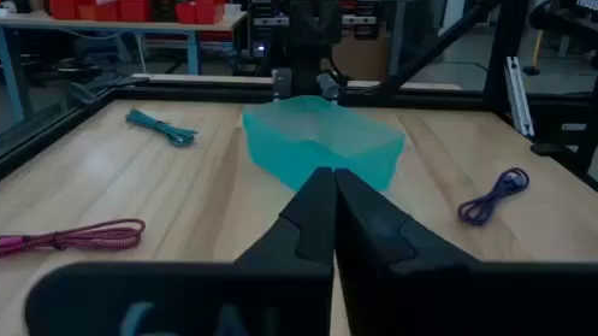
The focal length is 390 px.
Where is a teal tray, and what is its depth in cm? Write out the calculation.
Position in the image: (308, 135)
Opposite edges: (248, 143), (403, 143)
Span in pixels = 403 - 248 = 155 px
Actual span: about 19.7 cm
Distance = focal length * actual span / span in pixels = 390 * 19.7 / 155 = 49.6 cm
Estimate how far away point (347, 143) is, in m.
0.444
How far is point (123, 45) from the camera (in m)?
3.373
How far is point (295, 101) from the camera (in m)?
0.564
